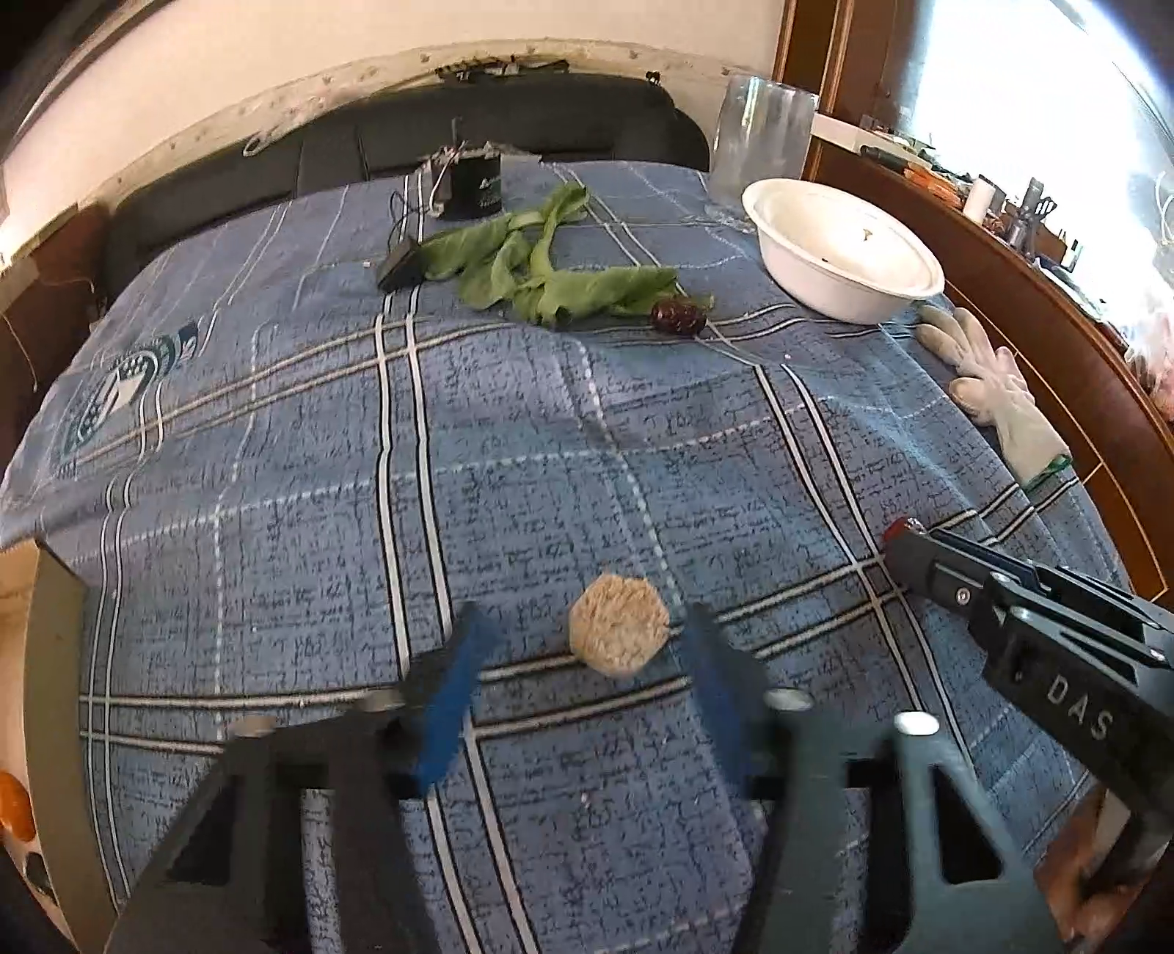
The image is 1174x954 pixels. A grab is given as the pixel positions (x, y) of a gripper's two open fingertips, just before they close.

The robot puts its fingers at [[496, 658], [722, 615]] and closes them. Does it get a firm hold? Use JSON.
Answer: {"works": true}

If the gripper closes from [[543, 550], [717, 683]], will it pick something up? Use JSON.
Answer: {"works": true}

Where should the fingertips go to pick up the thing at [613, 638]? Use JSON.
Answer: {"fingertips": [[537, 598], [692, 664]]}

